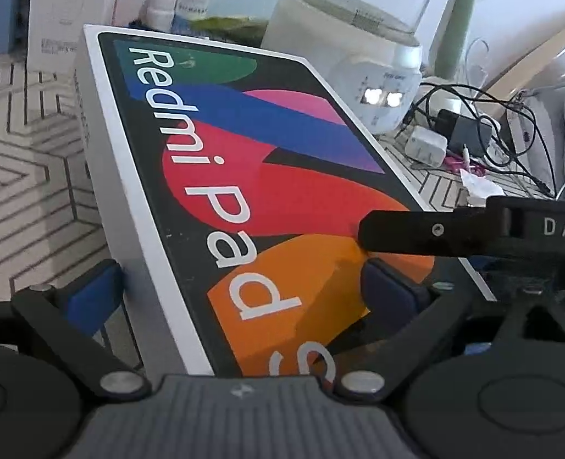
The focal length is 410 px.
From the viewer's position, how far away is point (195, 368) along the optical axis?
0.108 metres

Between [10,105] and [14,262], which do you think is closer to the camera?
[14,262]

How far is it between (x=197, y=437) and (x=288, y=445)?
0.013 m

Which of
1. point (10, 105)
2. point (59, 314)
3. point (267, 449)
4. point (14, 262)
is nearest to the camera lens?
point (267, 449)

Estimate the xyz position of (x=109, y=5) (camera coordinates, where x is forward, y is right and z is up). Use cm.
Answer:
(30.3, -15.5, 19.9)

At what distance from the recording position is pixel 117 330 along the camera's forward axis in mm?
186

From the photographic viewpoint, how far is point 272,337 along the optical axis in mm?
127

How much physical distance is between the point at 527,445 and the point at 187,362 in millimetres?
87

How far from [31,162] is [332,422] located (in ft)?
0.857

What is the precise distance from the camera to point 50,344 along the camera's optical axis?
6.9 centimetres

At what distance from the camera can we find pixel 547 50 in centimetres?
81.4

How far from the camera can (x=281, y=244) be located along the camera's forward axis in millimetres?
151

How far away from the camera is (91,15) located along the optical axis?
28.4 cm

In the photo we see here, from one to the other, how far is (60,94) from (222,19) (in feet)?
0.645

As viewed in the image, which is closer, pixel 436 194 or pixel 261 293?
pixel 261 293

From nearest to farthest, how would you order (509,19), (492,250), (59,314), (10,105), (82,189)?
(59,314), (492,250), (82,189), (10,105), (509,19)

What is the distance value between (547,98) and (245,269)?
1.070 meters

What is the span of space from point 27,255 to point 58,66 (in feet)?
0.692

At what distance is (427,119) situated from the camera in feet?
1.460

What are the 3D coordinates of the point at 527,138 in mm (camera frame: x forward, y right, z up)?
(855, 605, 195)

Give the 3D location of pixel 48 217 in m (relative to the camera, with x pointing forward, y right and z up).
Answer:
(0.213, -0.137, 0.003)

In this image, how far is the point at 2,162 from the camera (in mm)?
225

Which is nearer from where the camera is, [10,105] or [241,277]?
[241,277]
